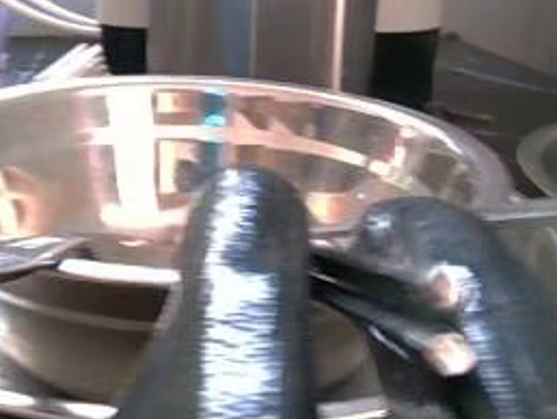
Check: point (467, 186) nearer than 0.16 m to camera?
no
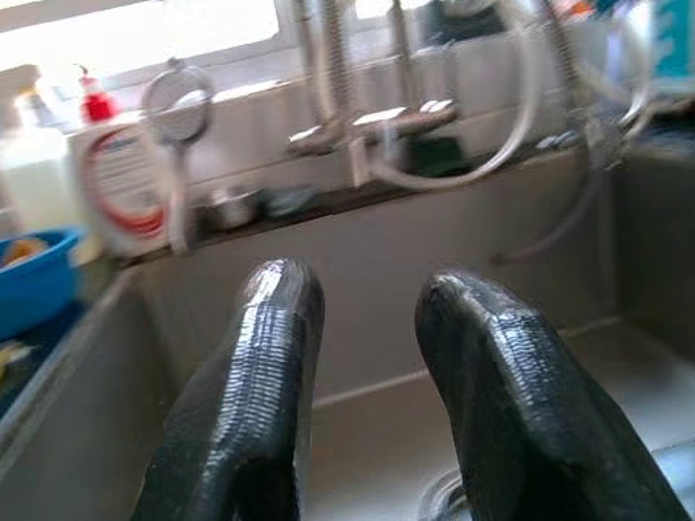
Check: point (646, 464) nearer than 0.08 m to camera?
yes
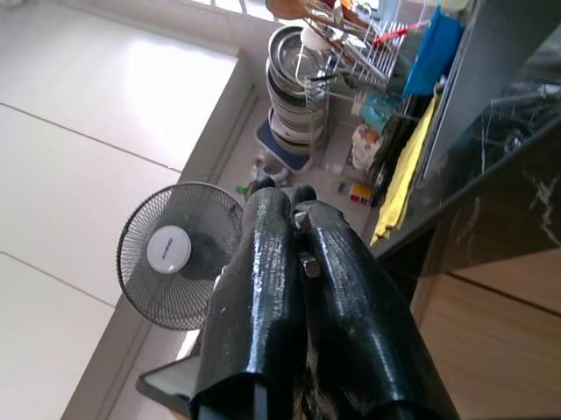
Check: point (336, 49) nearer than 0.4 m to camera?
no
